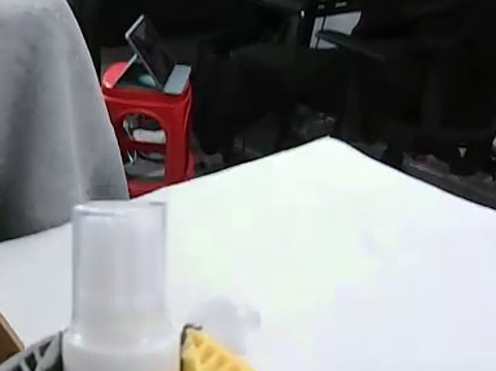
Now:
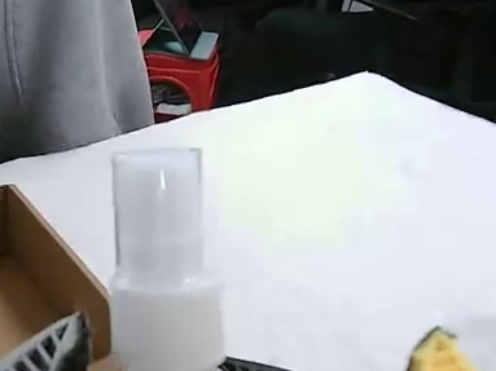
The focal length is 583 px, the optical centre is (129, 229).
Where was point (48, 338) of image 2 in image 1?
on the gripper
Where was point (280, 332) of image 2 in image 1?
out of view
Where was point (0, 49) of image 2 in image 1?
out of view
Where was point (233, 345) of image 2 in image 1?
out of view
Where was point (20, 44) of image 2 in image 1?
out of view
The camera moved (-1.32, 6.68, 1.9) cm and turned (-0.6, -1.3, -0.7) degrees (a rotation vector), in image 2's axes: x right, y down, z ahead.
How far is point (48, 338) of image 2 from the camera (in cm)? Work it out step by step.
In image 1: it moves with the camera, so can't triangulate
Depth ≈ 11.5 cm
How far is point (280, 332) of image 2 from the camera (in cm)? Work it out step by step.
In image 1: out of view, so can't triangulate
Depth ≈ 33.4 cm
